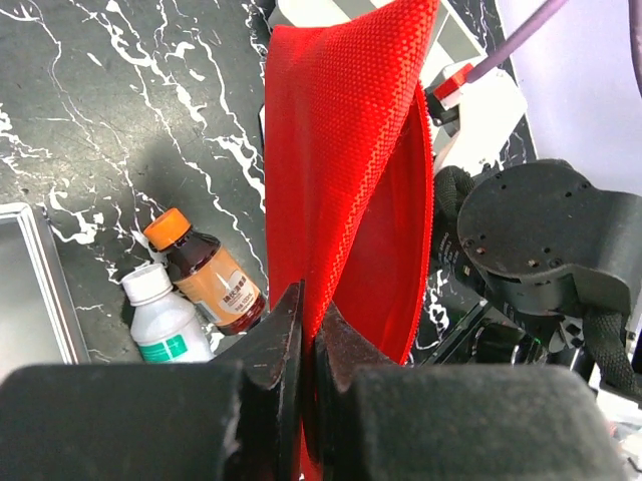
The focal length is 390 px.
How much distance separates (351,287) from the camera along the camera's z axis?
0.507 feet

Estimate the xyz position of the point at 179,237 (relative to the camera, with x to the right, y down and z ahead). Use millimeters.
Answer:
(-92, -4, 267)

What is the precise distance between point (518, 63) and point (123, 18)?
48.1cm

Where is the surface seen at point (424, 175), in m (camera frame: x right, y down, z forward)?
(0.035, -0.021, 0.123)

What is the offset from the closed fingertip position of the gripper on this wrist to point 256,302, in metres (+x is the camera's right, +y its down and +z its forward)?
(-0.042, 0.026, 0.150)

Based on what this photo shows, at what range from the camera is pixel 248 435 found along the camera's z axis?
0.04m

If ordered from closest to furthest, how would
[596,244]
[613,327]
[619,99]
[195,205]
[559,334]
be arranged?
[596,244], [613,327], [559,334], [195,205], [619,99]

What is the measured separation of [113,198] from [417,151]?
0.765 ft

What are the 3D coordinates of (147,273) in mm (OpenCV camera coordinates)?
(-110, 20, 261)

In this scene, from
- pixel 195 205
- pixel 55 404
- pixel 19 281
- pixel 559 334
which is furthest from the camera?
pixel 195 205

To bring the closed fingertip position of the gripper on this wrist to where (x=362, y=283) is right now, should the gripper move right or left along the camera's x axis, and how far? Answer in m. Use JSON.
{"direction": "right", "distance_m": 0.021}

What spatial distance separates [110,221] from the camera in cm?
27.6

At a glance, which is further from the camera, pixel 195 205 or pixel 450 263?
pixel 195 205

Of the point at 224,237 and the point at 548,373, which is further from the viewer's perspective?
the point at 224,237

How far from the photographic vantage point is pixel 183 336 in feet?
0.88

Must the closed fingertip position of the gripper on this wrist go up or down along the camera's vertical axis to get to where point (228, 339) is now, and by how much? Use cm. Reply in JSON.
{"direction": "down", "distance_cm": 6.2}

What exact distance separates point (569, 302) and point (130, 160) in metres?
0.28

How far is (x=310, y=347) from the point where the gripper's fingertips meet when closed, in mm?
49

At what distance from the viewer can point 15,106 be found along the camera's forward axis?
24.2cm

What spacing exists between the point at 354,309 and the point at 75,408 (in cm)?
13.0

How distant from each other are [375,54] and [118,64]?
251mm

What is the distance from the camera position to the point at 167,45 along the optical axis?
0.939ft

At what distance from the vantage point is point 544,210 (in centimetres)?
16.4

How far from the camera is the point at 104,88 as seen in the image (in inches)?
10.53

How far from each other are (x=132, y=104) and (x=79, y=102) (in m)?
0.03

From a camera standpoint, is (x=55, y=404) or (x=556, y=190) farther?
(x=556, y=190)

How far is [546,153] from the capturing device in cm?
57.5
